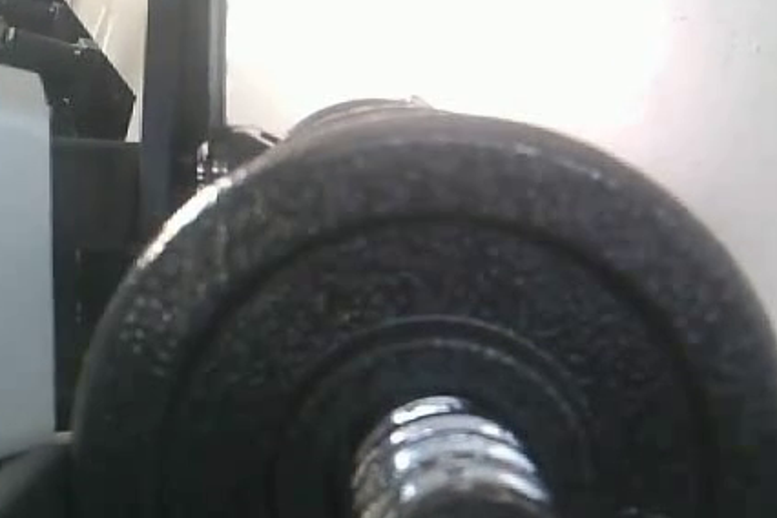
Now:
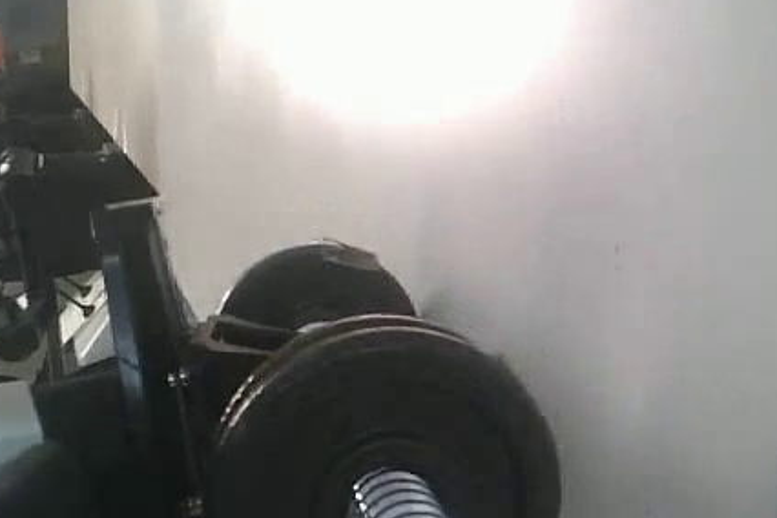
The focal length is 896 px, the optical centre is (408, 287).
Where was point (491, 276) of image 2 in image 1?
hidden
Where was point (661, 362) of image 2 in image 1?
out of view
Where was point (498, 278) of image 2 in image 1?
hidden
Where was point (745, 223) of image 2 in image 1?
out of view
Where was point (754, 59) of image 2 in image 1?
out of view
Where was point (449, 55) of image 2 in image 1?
out of view
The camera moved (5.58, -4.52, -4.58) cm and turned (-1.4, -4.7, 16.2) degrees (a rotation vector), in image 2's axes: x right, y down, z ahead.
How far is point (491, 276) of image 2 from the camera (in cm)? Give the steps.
Same point in image 1: hidden, so can't triangulate
Depth by eye ~ 32.1 cm
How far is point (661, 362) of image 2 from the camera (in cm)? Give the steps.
Same point in image 1: out of view, so can't triangulate
Depth by eye ~ 24.1 cm
